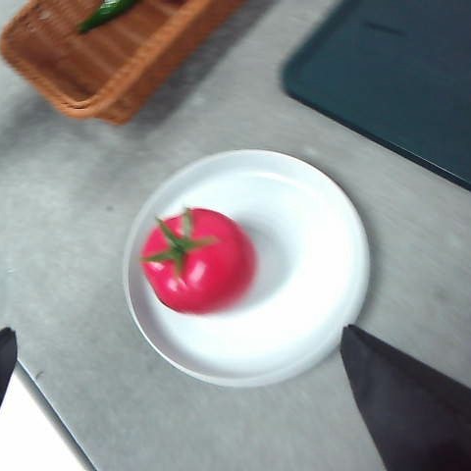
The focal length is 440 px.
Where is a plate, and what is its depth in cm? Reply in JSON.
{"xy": [304, 228], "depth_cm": 34.1}
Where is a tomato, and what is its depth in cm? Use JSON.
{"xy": [197, 260], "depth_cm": 29.3}
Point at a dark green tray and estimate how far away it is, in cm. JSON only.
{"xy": [392, 68], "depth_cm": 36.6}
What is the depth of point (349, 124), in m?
0.360
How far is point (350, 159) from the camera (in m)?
0.353
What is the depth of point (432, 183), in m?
0.324
